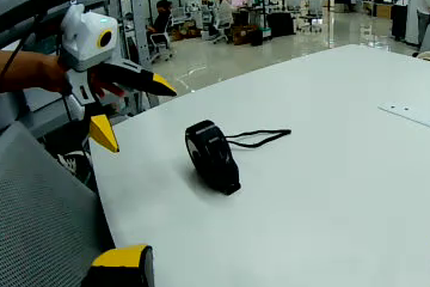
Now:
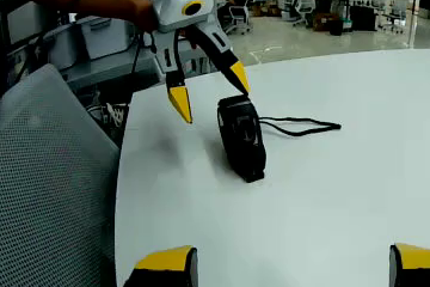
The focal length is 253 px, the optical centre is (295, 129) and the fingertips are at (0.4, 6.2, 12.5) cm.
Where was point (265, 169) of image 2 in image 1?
[239, 181]
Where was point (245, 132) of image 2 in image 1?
[218, 151]
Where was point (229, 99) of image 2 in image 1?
[196, 126]
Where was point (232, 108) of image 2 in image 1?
[201, 133]
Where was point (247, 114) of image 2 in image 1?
[216, 135]
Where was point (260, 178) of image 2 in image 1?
[238, 189]
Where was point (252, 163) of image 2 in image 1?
[228, 177]
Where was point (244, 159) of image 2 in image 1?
[219, 176]
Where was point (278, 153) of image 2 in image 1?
[245, 165]
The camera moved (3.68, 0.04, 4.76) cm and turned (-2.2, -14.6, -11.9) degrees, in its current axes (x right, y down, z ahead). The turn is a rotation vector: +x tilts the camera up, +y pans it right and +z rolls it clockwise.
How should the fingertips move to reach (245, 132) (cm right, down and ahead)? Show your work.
Same point in image 1: (218, 151)
Lens distortion: too large to triangulate
Depth by eye ≈ 29.2 cm
Right of the camera = (x - centre x) * depth / focal length = (245 - 295) * 29.2 / 253 = -5.8 cm
Down from the camera = (y - centre y) * depth / focal length = (132 - 129) * 29.2 / 253 = 0.3 cm
Offset = (right, down, depth) - fingertips = (-5.8, 0.3, 29.2) - (0.4, 6.2, 12.5) = (-6.2, -5.9, 16.7) cm
Is that point where the fingertips would close? no
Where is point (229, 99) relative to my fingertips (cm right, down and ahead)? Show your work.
Same point in image 1: (196, 126)
Lens distortion: too large to triangulate
Depth by eye ≈ 30.9 cm
Right of the camera ≈ -8.3 cm
Down from the camera ≈ -3.8 cm
Offset = (right, down, depth) - fingertips = (-8.3, -3.8, 30.9) - (0.4, 6.2, 12.5) = (-8.7, -10.0, 18.4) cm
Is that point where the fingertips would close? no
